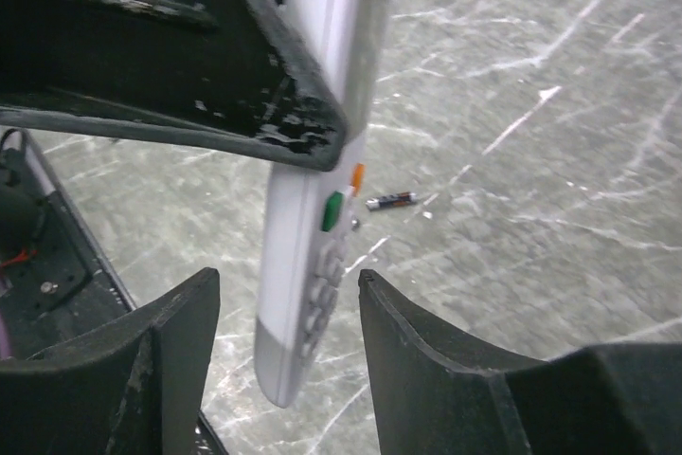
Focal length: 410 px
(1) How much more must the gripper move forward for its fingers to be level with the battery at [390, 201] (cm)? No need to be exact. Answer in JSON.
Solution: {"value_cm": 17}
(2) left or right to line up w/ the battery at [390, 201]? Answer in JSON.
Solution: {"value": "right"}
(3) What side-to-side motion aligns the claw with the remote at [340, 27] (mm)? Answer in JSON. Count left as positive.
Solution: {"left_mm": -13}
